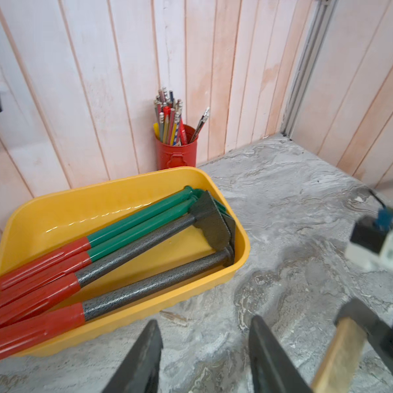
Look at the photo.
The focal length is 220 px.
how much further is pixel (287, 80) than pixel (87, 306) from the cam
a) 39.2 cm
b) 57.6 cm
a
need distance pixel (21, 107) to the hoe handle at pixel (338, 354)
a) 157.7 cm
b) 75.7 cm
c) 52.5 cm
d) 109.2 cm
c
camera to the hoe handle at pixel (338, 354) distance pls
a) 22.8 cm
b) 11.7 cm
a
Taking depth into account, what's the distance between pixel (309, 335) and pixel (119, 263)?
a) 18.4 cm
b) 29.9 cm
c) 11.3 cm
b
Camera-to-pixel (21, 107) range?
a) 49.4 cm
b) 24.9 cm
c) 17.7 cm
d) 35.1 cm
d
Is pixel (309, 335) nearer the camera than pixel (24, 223) is?
a) No
b) Yes
b
So how far away from us is pixel (24, 289) in this picture?
a) 27.5 cm
b) 58.3 cm
a
